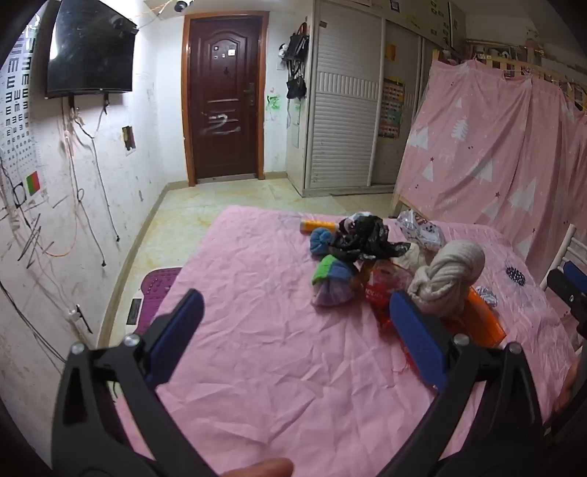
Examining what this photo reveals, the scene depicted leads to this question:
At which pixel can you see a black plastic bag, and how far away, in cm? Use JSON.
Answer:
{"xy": [367, 239], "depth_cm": 20.7}

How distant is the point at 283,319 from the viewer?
0.20 metres

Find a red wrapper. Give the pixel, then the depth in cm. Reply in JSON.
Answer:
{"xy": [382, 290], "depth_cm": 18.2}

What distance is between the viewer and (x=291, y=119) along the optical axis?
214.6 cm

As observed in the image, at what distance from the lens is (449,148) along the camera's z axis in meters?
1.27

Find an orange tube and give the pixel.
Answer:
[317, 226]

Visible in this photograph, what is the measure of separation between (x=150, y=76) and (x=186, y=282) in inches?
91.56

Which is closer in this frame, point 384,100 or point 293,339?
point 293,339

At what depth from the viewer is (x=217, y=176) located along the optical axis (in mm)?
2491

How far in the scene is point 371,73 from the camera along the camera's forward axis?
169.8 centimetres

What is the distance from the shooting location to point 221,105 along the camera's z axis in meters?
2.07

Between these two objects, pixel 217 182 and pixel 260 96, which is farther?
pixel 217 182

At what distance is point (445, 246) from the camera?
16.1 centimetres

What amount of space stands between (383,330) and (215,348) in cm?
15.3

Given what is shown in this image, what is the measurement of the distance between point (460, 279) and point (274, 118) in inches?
99.45

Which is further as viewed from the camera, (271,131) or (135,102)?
(271,131)

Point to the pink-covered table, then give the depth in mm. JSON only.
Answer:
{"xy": [257, 330], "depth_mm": 186}

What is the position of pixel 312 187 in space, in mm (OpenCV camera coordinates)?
(151, -439, 2217)

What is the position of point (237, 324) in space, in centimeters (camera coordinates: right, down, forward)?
(-5.5, 8.5, 19.0)

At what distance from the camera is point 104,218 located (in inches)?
36.58

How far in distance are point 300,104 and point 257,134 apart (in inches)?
27.56
